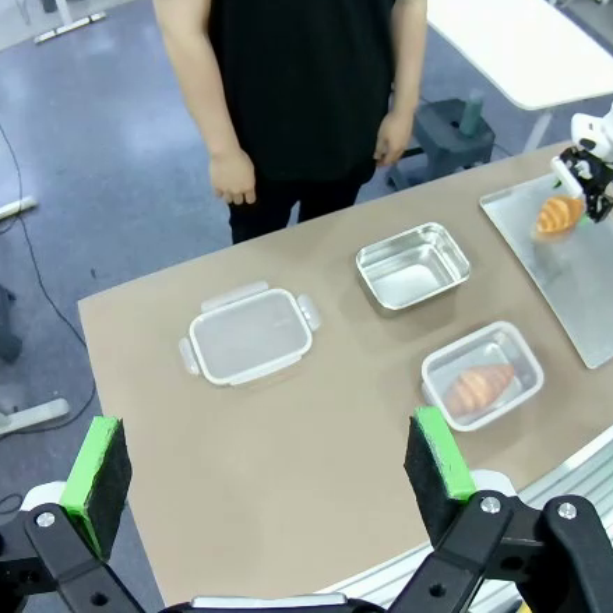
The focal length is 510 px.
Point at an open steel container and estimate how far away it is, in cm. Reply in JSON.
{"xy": [412, 266], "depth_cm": 90.1}
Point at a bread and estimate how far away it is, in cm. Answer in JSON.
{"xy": [556, 215], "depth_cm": 90.2}
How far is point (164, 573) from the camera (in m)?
0.653
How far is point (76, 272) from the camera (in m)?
1.958
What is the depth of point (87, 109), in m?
2.459
